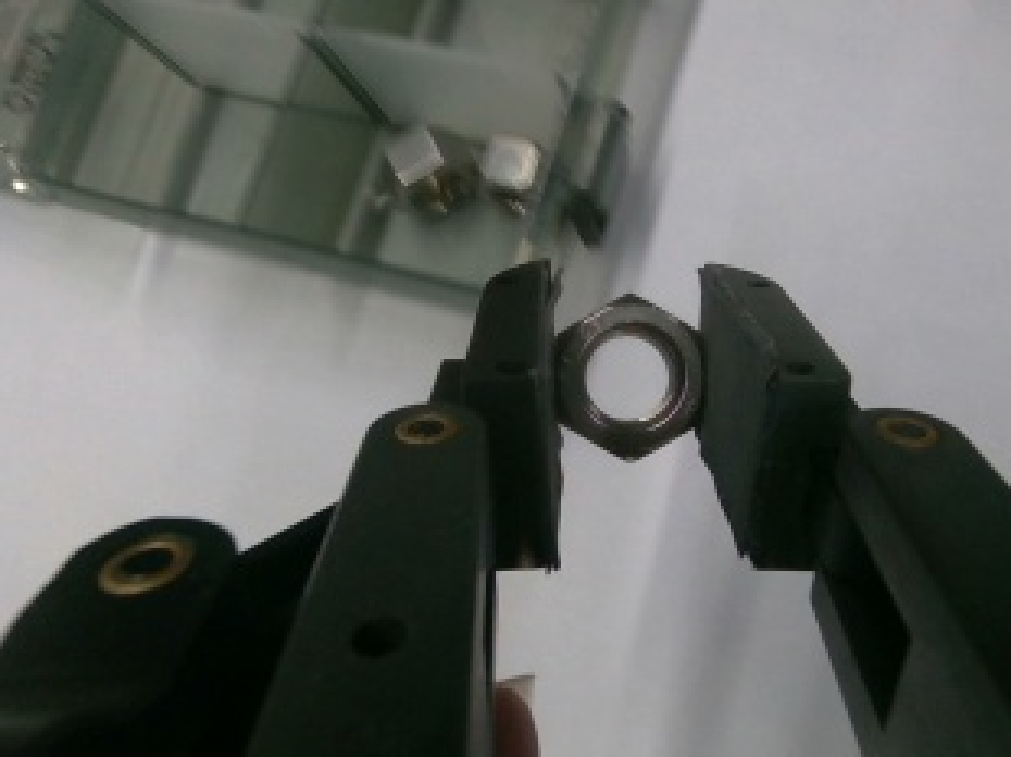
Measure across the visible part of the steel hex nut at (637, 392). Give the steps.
Physical size ≈ 2.1 cm
Edge pixels: (591, 314), (668, 443)
Size in the image = √((668 − 591)² + (443 − 314)²) = 150 px
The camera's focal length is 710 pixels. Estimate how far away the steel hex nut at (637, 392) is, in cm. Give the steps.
Distance = focal length × physical size ÷ size in the image = 710 × 2.1 ÷ 150 = 9.9 cm
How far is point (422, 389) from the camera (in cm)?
18.5
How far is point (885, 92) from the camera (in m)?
0.17
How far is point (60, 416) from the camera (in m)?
0.20
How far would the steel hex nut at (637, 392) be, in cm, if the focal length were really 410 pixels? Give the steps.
Distance = focal length × physical size ÷ size in the image = 410 × 2.1 ÷ 150 = 5.7 cm
